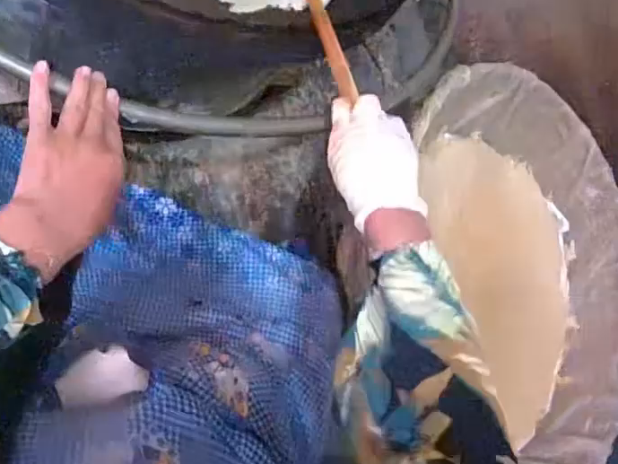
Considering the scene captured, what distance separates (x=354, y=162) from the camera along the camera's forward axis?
460 mm

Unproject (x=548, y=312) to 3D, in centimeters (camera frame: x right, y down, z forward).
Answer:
(48.5, 14.3, 101.6)

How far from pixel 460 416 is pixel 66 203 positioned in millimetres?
308

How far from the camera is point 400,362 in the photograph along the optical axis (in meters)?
0.39

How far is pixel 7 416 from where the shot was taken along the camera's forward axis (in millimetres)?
315

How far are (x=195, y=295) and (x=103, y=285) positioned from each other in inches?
3.72

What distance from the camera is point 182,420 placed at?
15.29 inches

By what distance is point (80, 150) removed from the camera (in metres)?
0.37

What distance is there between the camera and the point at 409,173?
1.544 ft

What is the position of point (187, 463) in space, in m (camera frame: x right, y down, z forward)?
(-0.077, 0.160, 0.352)

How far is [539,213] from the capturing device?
100.3 centimetres

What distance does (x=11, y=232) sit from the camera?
31.5 cm

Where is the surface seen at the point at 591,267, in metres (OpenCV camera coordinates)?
(0.591, 0.060, 1.027)

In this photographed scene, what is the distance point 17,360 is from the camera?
366 mm
